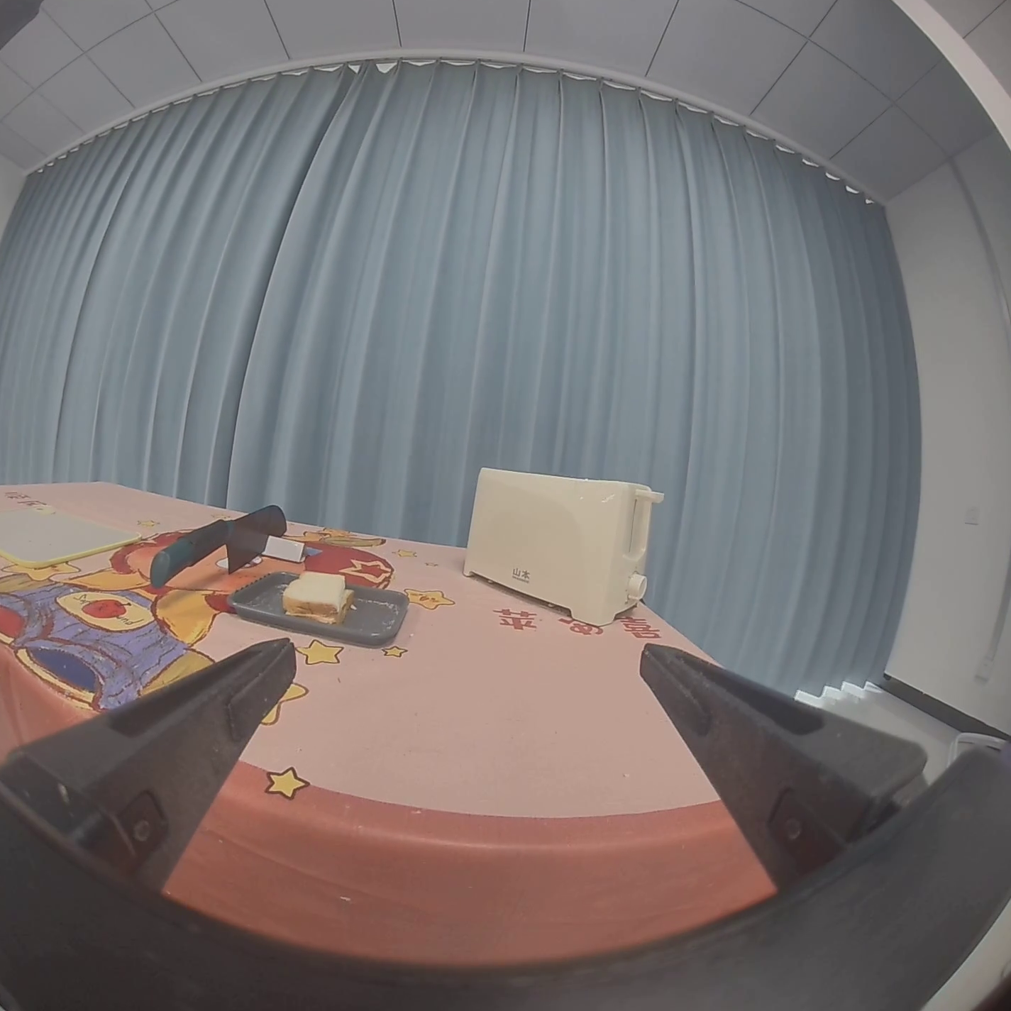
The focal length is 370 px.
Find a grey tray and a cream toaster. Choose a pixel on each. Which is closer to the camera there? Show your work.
Grey tray: pixel (373, 619), depth ≈ 32.5 cm
Cream toaster: pixel (559, 541), depth ≈ 41.0 cm
Depths: 32.5 < 41.0
Closer to the camera: grey tray
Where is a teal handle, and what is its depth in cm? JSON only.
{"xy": [214, 541], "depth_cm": 31.5}
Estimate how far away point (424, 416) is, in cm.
118.7
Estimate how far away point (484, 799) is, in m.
0.14
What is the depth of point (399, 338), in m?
1.20
